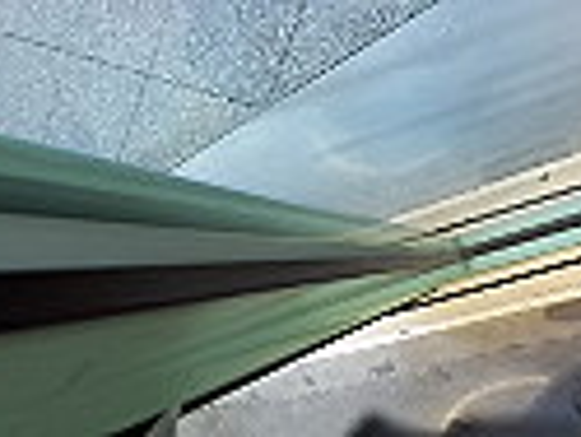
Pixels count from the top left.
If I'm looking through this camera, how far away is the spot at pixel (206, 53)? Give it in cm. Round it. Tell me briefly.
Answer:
The spot at pixel (206, 53) sits 112 cm from the camera.
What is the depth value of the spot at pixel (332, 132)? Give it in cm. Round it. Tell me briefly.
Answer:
Seen from the camera, the spot at pixel (332, 132) lies at a depth of 109 cm.
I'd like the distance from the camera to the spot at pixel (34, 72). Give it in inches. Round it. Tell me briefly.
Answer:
The camera sees the spot at pixel (34, 72) at a depth of 54 in.
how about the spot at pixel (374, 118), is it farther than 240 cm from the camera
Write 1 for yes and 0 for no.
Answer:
0
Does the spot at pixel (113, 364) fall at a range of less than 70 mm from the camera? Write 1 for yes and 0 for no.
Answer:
0
